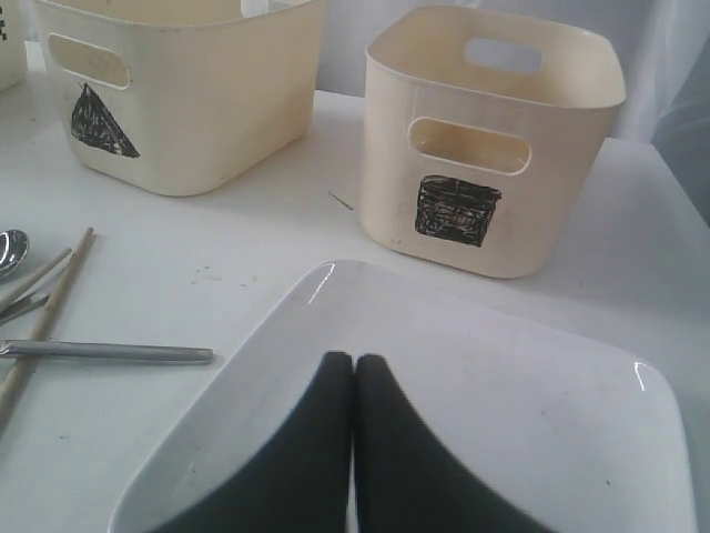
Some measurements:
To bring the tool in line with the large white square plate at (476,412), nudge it right.
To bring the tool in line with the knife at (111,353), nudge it left.
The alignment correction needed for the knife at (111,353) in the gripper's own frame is 14 cm left and 10 cm down.
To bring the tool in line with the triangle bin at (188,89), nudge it left.
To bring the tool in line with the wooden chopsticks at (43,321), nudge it left.
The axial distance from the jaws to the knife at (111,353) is 18 cm.
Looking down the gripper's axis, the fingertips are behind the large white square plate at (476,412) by 16 cm.
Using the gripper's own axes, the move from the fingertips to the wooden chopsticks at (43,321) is 19 cm left, 9 cm down and 20 cm forward.
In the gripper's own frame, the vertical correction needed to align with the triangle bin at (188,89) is 4 cm up.
